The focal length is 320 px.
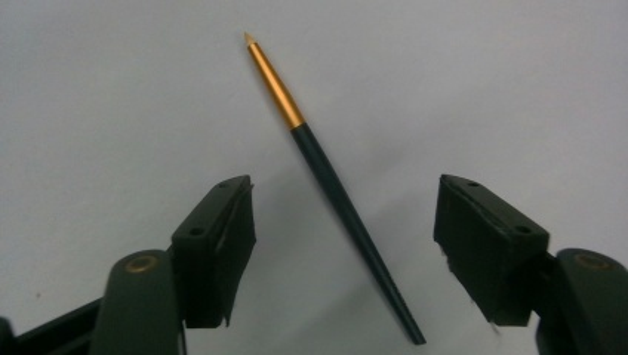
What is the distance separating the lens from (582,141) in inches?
6.01

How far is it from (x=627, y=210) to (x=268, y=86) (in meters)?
0.18

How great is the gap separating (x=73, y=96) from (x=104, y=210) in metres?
0.04

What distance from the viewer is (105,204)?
0.12m

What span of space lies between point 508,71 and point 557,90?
27mm

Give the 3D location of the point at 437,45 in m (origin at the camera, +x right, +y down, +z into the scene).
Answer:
(0.054, -0.058, 0.139)

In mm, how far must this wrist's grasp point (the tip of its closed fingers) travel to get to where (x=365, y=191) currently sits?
26

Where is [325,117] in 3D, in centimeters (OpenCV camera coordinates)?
(0.4, -2.5, 13.3)

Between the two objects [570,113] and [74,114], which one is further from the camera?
[570,113]

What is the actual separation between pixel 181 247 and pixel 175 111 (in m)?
0.08

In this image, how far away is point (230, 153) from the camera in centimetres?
12.8

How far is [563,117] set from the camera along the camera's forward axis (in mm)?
150

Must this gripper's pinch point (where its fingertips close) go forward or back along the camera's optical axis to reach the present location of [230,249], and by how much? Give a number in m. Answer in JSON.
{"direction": "back", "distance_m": 0.036}

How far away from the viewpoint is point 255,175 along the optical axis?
13.0cm

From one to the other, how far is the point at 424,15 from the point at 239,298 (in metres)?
0.14

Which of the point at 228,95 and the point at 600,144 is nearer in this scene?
the point at 228,95

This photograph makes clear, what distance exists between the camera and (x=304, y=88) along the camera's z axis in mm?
131

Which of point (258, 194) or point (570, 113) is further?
point (570, 113)

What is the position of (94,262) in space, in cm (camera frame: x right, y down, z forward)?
(-8.4, 3.2, 12.2)

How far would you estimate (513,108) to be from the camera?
14.6cm

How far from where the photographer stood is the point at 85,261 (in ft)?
0.40

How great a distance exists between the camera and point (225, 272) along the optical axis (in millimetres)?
73

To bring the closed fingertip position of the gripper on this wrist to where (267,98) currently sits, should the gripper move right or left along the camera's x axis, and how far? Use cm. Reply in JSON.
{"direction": "left", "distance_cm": 2.8}

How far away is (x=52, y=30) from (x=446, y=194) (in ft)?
0.48

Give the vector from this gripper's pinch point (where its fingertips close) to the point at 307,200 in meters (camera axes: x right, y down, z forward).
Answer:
(-0.012, 0.002, 0.020)
